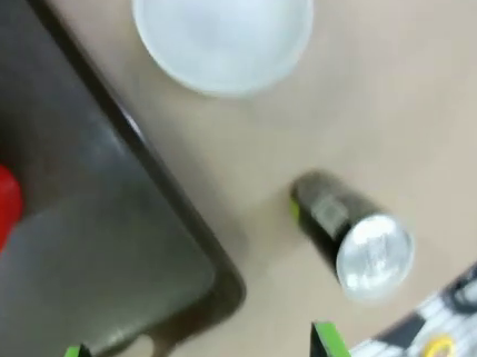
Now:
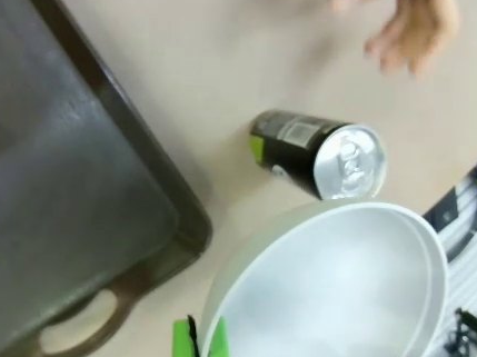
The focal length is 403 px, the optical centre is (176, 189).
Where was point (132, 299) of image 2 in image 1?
[168, 347]
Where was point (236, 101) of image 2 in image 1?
[278, 162]
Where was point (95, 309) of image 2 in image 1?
[134, 352]
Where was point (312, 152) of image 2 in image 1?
[339, 241]
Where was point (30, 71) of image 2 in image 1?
[72, 133]
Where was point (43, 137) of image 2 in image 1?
[86, 195]
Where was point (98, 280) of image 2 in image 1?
[138, 325]
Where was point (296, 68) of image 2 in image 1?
[342, 126]
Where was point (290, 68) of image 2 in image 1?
[336, 126]
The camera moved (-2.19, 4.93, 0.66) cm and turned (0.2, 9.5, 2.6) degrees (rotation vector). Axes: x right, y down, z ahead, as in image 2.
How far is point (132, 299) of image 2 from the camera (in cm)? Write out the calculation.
Same point in image 1: (168, 347)
Lens distortion: too large to triangulate
Depth ~ 33.0 cm
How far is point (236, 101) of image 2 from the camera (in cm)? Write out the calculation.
Same point in image 1: (278, 162)
Lens distortion: small
Without the rotation = (278, 162) rotated by (-0.2, -9.5, -2.6) degrees = (208, 161)
Parallax in y = 161 - 101 = 60 px
Pixels from centre = 161 - 189 = -28 px
Depth = (focal length * move down - pixels from centre * move ahead) / parallax = (403 * 4.93 - (-28) * 0.66) / 60 = (1986.79 - (-18.48)) / 60 = 2005.27 / 60 = 33.4 cm
